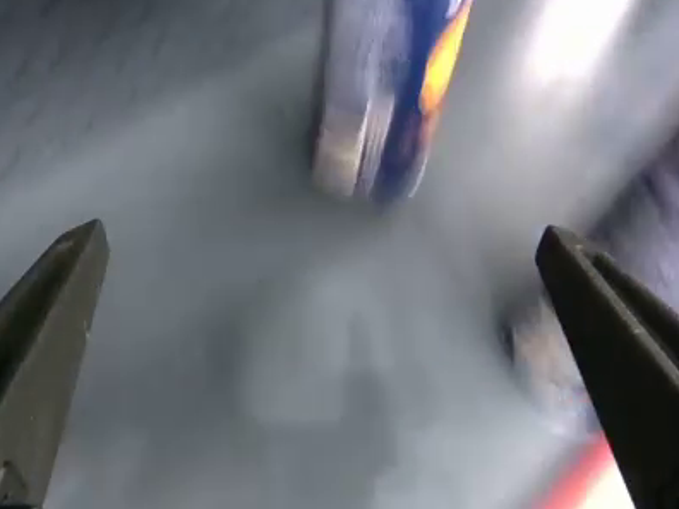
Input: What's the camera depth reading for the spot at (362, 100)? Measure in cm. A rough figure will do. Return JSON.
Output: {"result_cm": 27}
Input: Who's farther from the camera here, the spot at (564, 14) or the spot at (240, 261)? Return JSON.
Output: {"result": "spot at (564, 14)"}
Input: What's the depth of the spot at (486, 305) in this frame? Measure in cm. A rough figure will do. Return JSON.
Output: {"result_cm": 28}
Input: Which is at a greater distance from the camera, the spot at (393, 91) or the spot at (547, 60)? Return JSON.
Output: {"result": "spot at (547, 60)"}
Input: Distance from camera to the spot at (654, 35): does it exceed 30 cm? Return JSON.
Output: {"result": true}
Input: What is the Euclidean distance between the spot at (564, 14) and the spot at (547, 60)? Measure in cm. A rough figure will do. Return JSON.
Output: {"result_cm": 6}
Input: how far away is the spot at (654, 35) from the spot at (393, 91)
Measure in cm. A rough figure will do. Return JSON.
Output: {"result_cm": 26}
